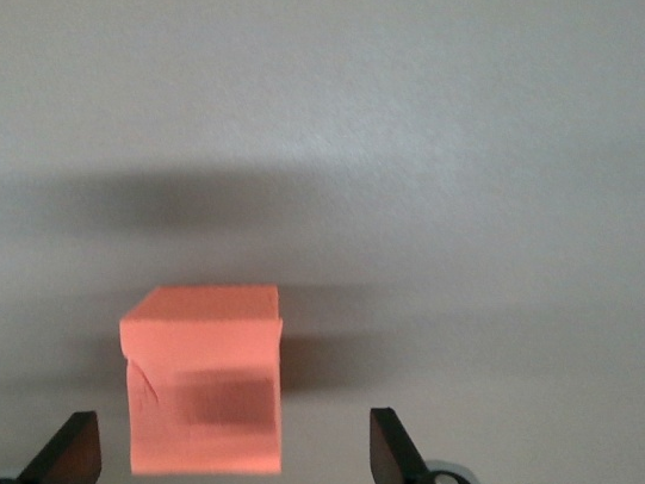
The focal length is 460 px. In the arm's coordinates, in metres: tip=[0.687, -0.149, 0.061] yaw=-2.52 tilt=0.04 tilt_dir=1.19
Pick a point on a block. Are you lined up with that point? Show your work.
Block: at (200, 345)
Spot straight below the gripper: (239, 403)
Gap right in the image ≈ -0.014 m
Gap up in the image ≈ 0.024 m
Image right, in the arm's axes = (cos(yaw), sin(yaw)) = (cos(-2.52), sin(-2.52)) = (-0.813, -0.582)
Image up, in the arm's axes = (-sin(yaw), cos(yaw)) = (0.582, -0.813)
Move = gap right × image right + gap up × image up = -0.014 × (-0.813, -0.582) + 0.024 × (0.582, -0.813) = (0.025, -0.011) m
Goal = tip + move = (0.687, -0.149) + (0.025, -0.011) = (0.712, -0.160) m
Distance to move = √(0.025² + (-0.011)²) = 0.027 m
Lined up (within 0.02 m)? 0.027 ≥ 0.02, so no
